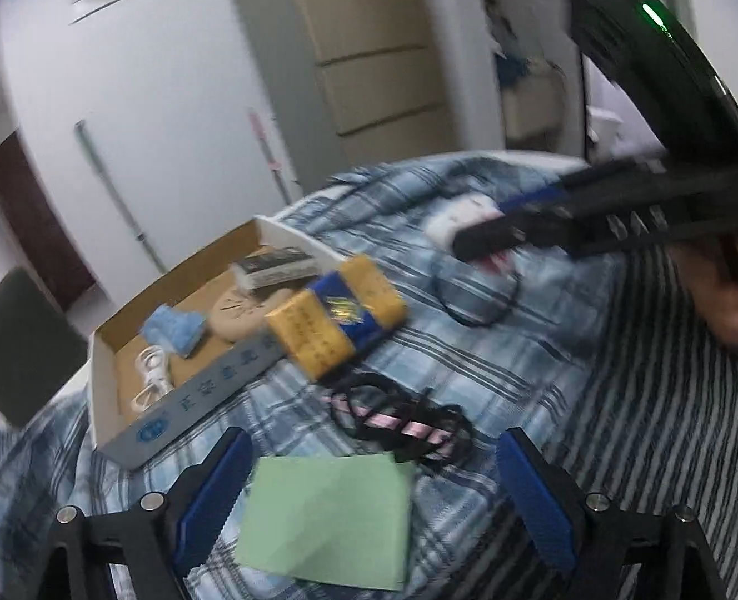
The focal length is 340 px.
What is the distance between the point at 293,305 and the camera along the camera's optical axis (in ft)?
0.72

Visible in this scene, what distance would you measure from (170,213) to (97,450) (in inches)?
49.86

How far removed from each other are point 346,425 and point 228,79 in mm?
1454

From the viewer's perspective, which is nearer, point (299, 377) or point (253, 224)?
point (299, 377)

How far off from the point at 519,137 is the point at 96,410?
6.827ft

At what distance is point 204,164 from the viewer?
119.9 centimetres

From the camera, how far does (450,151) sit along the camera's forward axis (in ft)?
4.29

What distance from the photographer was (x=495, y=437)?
164 millimetres

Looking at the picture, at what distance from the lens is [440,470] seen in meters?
0.15

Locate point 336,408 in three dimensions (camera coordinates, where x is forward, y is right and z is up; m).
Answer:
(0.195, -0.020, -0.064)

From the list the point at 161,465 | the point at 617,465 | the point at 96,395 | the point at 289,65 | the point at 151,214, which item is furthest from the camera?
the point at 151,214

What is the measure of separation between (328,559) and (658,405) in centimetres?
18.0

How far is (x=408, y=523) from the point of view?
5.22 inches

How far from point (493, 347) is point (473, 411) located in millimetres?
49

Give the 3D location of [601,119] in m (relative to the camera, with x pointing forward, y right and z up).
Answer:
(2.047, 1.887, 1.564)

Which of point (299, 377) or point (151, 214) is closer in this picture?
point (299, 377)

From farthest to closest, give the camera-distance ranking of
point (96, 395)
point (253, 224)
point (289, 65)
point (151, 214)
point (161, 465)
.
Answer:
point (151, 214)
point (289, 65)
point (253, 224)
point (96, 395)
point (161, 465)

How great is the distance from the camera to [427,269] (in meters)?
0.29

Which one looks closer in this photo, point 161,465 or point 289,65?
point 161,465

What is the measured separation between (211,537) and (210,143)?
1.45 metres

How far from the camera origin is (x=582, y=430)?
13.1cm

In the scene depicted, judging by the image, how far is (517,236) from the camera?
141 mm

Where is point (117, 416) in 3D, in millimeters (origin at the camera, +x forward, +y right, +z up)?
(233, -229, -97)
